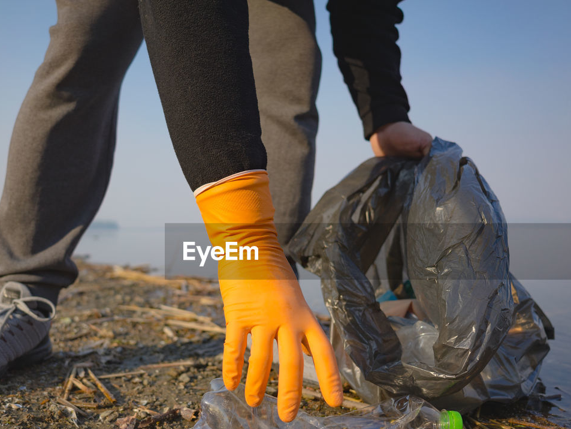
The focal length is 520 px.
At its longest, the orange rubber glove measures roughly twenty-five centimetres.
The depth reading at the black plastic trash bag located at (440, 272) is sixty-three centimetres.
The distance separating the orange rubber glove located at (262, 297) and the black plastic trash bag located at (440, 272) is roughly twenty-four centimetres.
